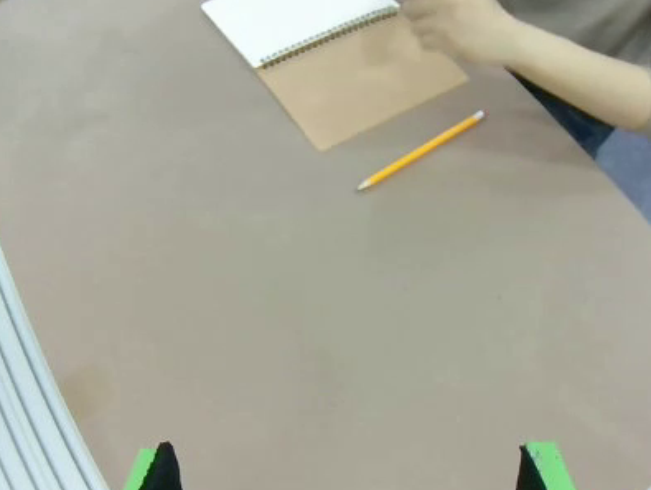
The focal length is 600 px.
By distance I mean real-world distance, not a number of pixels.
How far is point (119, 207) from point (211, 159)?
10.7cm

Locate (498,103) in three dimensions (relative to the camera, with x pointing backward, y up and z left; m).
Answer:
(-0.661, 0.166, -0.197)

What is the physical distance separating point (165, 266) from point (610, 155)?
5.383 feet

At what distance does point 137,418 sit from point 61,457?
0.194 meters

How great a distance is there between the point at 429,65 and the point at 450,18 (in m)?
0.136

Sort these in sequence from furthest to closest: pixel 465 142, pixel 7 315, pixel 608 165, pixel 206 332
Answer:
1. pixel 608 165
2. pixel 7 315
3. pixel 465 142
4. pixel 206 332

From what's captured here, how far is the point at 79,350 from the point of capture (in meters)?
0.513

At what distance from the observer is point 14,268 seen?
0.549m

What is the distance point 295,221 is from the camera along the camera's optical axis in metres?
0.580

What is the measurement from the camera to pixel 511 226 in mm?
584

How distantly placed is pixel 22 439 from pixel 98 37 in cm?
49.7

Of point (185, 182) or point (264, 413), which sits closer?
point (264, 413)

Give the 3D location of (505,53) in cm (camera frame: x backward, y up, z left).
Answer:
(-55.5, 19.1, -17.5)

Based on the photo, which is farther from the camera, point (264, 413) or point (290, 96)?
point (290, 96)

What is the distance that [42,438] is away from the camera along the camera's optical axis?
0.609 metres

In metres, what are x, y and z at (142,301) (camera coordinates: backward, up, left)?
(-0.538, -0.050, 0.170)

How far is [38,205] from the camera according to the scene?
583 mm

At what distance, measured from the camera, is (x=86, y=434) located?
0.478 m

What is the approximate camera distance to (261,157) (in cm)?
61.4

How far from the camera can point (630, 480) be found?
465 mm

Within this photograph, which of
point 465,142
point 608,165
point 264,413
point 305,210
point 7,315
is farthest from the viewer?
point 608,165

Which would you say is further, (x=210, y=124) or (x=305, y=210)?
(x=210, y=124)

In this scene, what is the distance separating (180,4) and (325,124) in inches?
11.06
